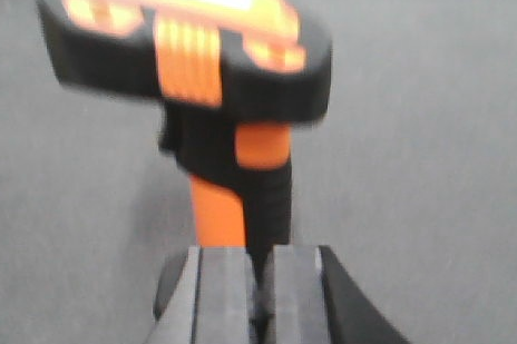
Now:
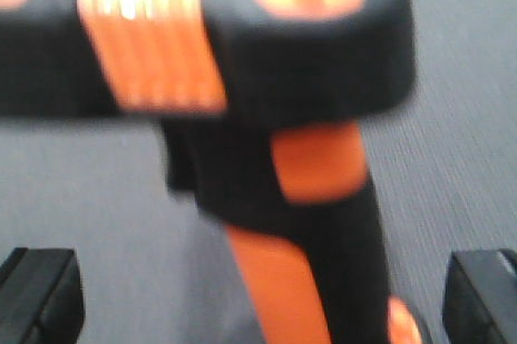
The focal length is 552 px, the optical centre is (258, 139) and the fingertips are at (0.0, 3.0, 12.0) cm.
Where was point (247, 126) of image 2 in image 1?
[229, 117]
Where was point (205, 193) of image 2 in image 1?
[187, 152]
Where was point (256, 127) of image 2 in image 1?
[233, 118]
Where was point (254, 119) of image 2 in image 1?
[235, 114]
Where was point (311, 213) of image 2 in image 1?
[250, 174]
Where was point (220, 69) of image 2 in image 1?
[222, 86]
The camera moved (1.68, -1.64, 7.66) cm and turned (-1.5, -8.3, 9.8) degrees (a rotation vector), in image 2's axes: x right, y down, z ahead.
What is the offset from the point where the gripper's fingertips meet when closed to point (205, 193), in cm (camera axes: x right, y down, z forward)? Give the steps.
In image 1: (187, 152)
Lens distortion: small
Corrected for the turn = (187, 152) rotated by (1.5, 8.3, -9.8) degrees = (269, 143)
Disparity in x = 269 − 205 = 64 px
Pixels from centre = 269 − 258 = 11 px
Depth = (focal length × move right − pixels from centre × move ahead) / disparity = (552 × 1.68 − 11 × 7.66) / 64 = (927.36 − 84.26) / 64 = 843.1 / 64 = 13.2 cm
Right of the camera = (x − centre x) × depth / focal length = (205 − 258) × 13.2 / 552 = -1.3 cm
Down from the camera = (y − centre y) × depth / focal length = (193 − 139) × 13.2 / 552 = 1.3 cm
From the fingertips = (right, down, depth) − fingertips = (-1.3, 1.3, 13.2) − (0.0, 3.0, 12.0) = (-1.3, -1.7, 1.2) cm
Between the fingers? no
